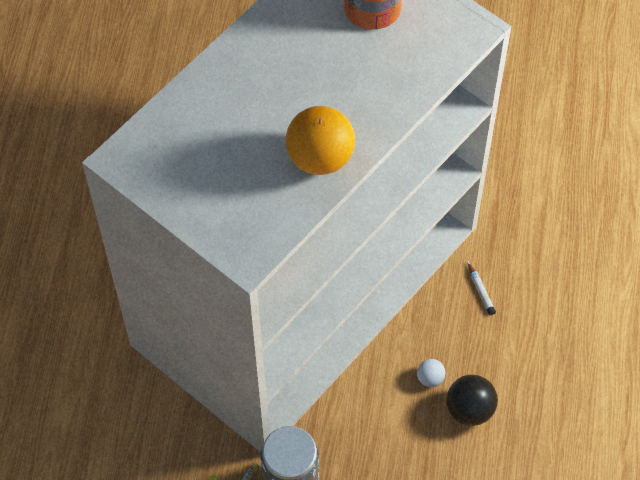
From the viewpoint of this photo, the ball located at (472, 400) is 219 cm away.
The z-distance from the camera to the marker located at (481, 290) is 233 cm.
The distance from the camera to the spot at pixel (147, 83) is 251 cm.
